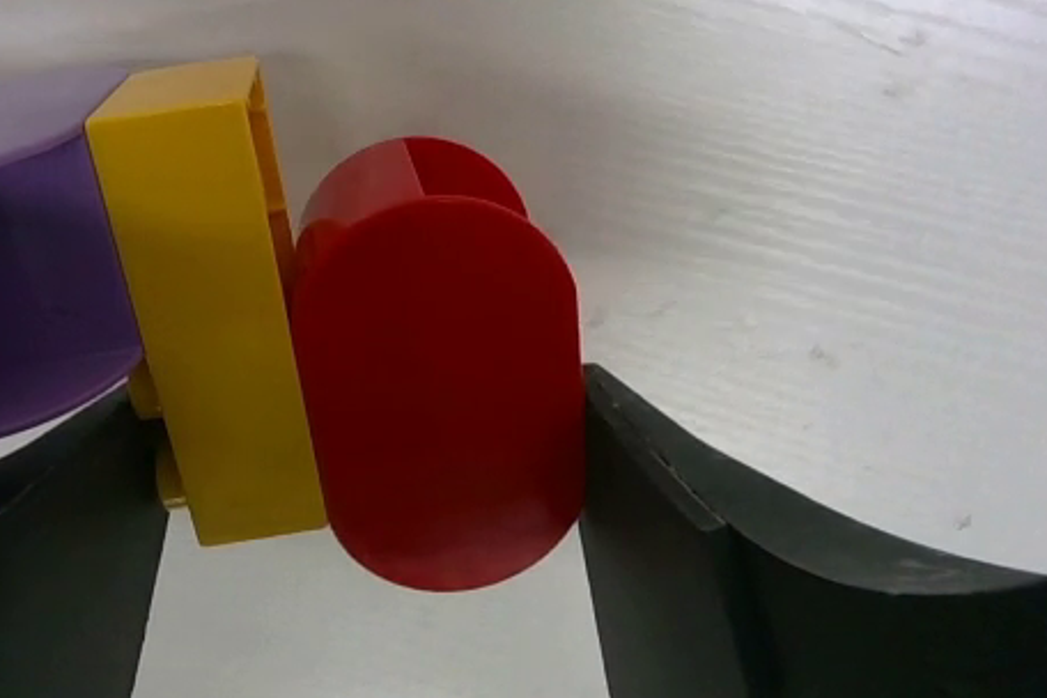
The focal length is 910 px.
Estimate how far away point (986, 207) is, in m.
0.152
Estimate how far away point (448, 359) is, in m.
0.120
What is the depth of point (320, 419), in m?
0.122
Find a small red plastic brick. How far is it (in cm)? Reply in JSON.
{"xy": [435, 320], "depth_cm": 11.8}
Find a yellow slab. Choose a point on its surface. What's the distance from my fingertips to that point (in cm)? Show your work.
Where the fingertips would meet: pixel (374, 388), depth ≈ 14.9 cm
Yellow slab: pixel (180, 136), depth ≈ 10.6 cm
Ahead = object depth - fingertip depth = 10.6 - 14.9 = -4.3 cm
Right of the fingertips ≈ -2.1 cm
Down from the fingertips ≈ -3.5 cm
Straight-line distance = √(ahead² + right² + down²) = √((-4.3)² + (-2.1)² + (-3.5)²) = 5.9 cm
